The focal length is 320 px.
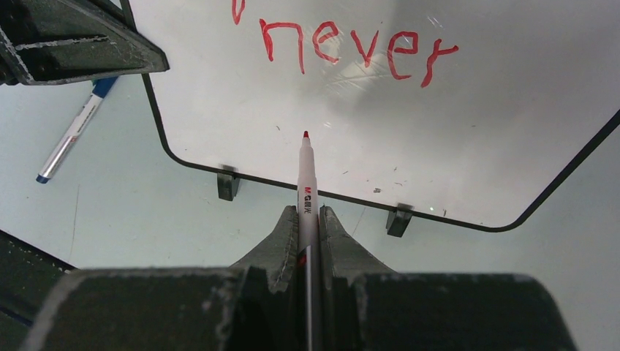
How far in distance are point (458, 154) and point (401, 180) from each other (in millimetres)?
45

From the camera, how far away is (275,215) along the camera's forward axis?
29.2 cm

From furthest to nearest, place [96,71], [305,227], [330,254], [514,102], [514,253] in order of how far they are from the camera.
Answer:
[514,253], [96,71], [514,102], [305,227], [330,254]

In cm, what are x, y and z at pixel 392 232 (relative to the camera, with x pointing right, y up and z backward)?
(6.8, -4.7, -26.7)

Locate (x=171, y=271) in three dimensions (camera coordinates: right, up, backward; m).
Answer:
(-0.016, -0.010, -0.034)

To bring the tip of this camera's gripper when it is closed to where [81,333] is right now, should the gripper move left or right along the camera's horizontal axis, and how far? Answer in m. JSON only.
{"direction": "left", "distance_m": 0.022}

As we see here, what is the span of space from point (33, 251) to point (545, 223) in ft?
1.583

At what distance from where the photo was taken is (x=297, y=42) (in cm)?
18.6

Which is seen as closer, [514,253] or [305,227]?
[305,227]

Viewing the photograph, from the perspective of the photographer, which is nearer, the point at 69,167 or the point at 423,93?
the point at 423,93

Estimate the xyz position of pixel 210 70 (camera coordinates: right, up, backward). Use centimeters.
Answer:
(-7.0, 7.3, -21.5)

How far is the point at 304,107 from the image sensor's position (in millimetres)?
216

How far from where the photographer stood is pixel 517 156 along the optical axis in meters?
0.199

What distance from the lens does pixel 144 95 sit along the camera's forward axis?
11.88 inches

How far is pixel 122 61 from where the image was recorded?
20.2 cm

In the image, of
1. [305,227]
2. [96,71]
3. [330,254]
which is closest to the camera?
[330,254]

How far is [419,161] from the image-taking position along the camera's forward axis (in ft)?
0.728

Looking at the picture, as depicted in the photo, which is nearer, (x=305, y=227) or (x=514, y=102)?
(x=305, y=227)

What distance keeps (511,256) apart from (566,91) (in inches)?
6.80

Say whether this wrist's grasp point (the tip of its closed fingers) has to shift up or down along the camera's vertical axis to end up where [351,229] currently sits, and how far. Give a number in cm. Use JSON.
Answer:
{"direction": "down", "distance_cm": 3.2}

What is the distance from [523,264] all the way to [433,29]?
0.236 m

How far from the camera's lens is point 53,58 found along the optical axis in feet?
0.624

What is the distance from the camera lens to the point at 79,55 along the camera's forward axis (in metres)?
0.193

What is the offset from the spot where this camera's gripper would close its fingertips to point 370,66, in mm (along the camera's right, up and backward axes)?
(34, 82, -35)

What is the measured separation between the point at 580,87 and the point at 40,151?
1.403 feet

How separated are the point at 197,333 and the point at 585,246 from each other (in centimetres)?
36.2

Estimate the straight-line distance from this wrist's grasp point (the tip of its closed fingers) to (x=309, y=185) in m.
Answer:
0.013
